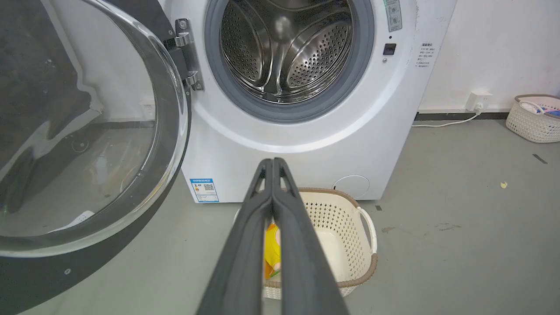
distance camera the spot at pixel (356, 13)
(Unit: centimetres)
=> 39.1 centimetres.
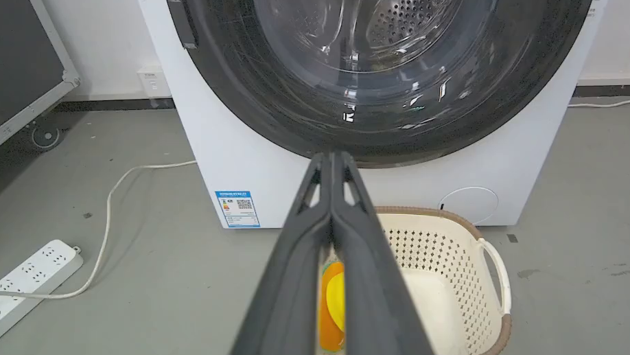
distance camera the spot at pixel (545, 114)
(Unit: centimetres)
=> 47.9 centimetres.
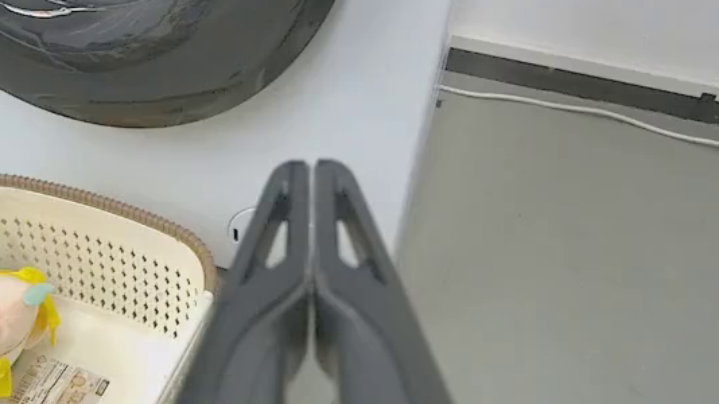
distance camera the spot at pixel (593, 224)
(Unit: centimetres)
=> 89.0 centimetres.
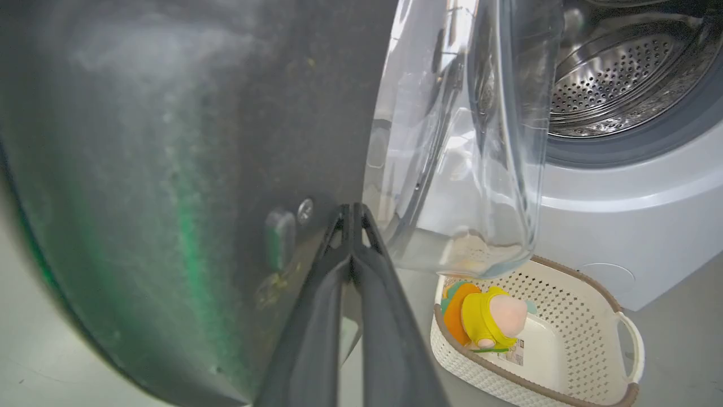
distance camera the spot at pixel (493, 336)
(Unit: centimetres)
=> 44.2 centimetres.
